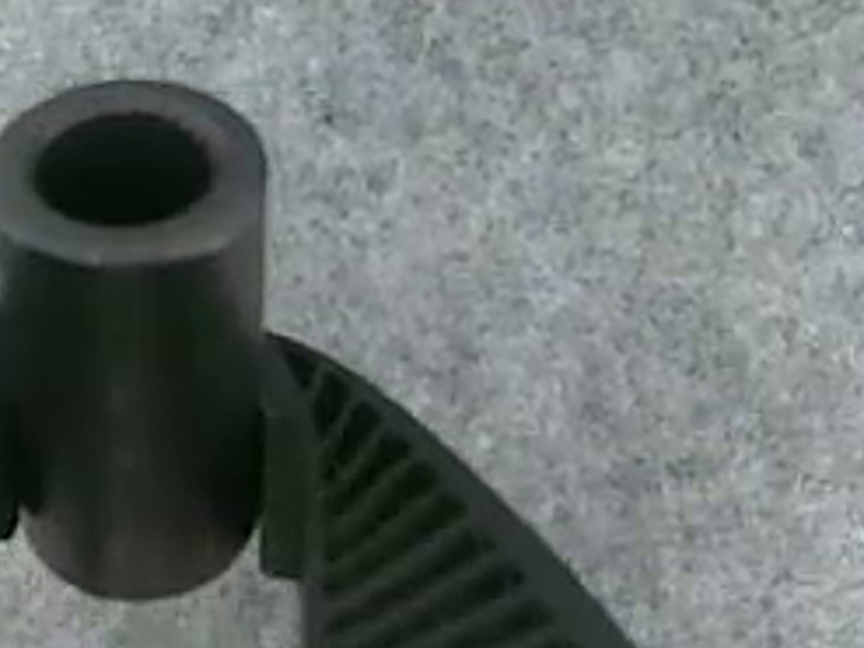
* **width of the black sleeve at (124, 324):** 2.0 cm
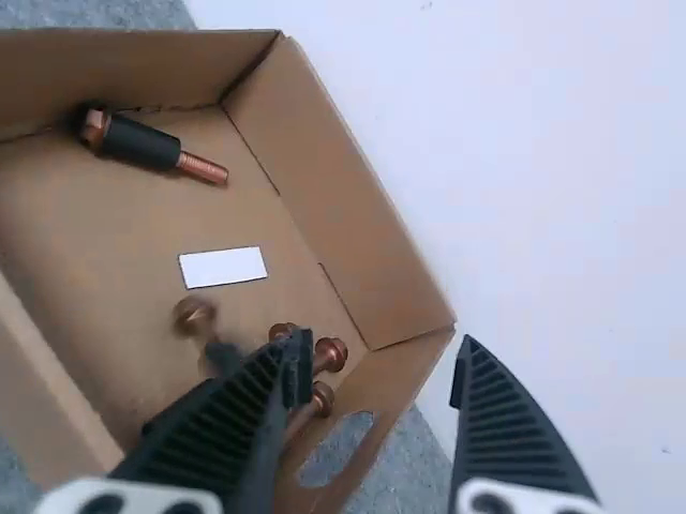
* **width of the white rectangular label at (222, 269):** 1.9 cm
